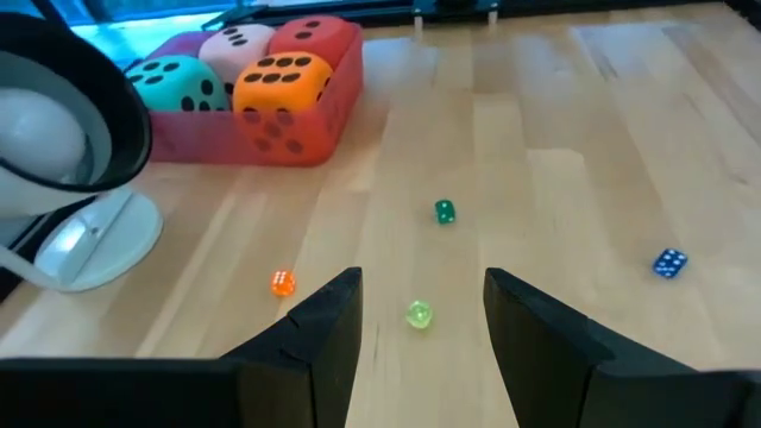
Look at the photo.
Q: Depth reading at the orange die at (281, 83)?
[1] 17.6 cm
[2] 34.6 cm
A: 2
Q: What 3D move, in the hand's own frame, puts the fingertips on the red tray at (274, 138)?
[1] 11.7 cm right, then 0.1 cm up, then 27.7 cm forward
[2] 11.7 cm left, then 0.1 cm up, then 27.7 cm forward
A: 2
Q: How much should the hand move in the plane perpendicular to the gripper's axis to point right at the orange die at (281, 83)?
[1] 10.4 cm left, then 5.1 cm up
[2] 10.4 cm left, then 5.1 cm down
[3] 10.4 cm right, then 5.1 cm up
[4] 10.4 cm right, then 5.1 cm down
A: 1
Q: Distance from the end of the fingers to the small green die at (445, 207), please.
[1] 21.0 cm
[2] 41.5 cm
[3] 10.7 cm
[4] 81.9 cm
A: 1
